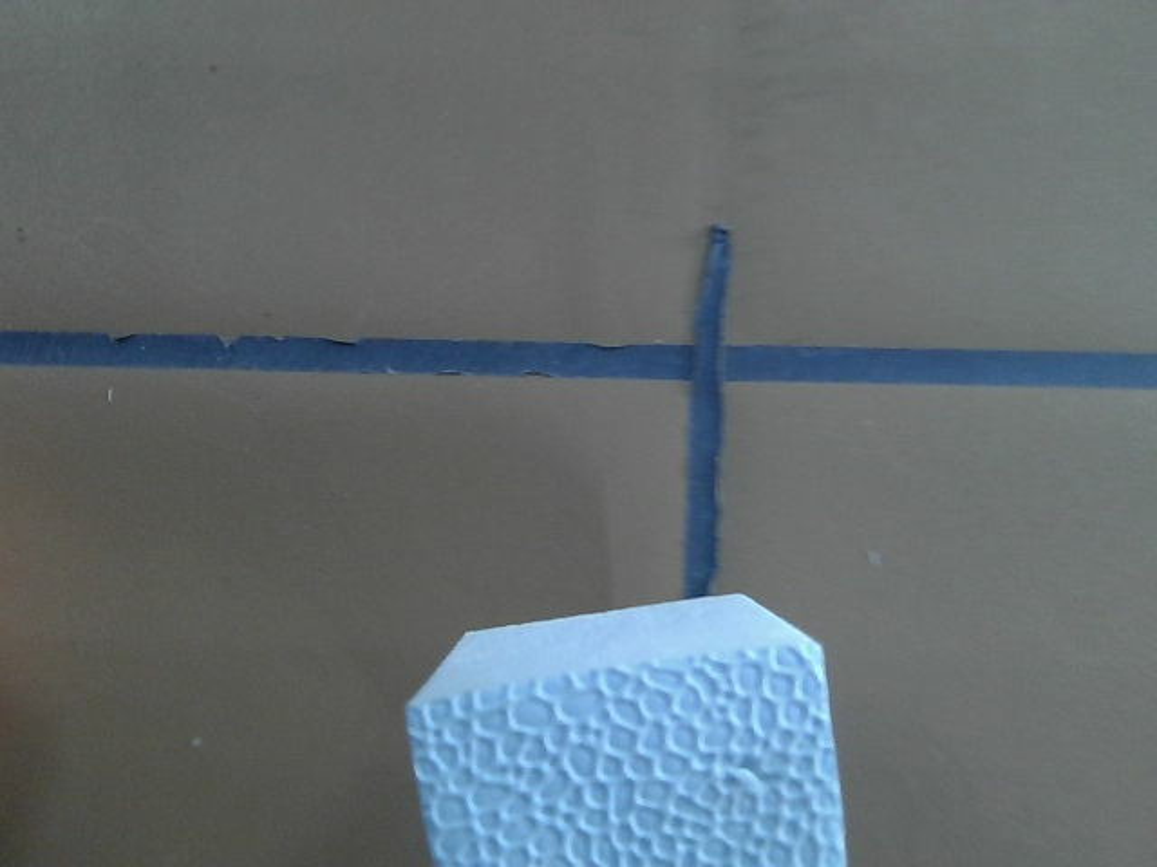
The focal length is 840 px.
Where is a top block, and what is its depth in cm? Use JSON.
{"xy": [653, 736], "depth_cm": 13.7}
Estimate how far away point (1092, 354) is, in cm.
22.9
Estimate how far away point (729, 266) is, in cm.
23.3
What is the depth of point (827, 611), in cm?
22.7
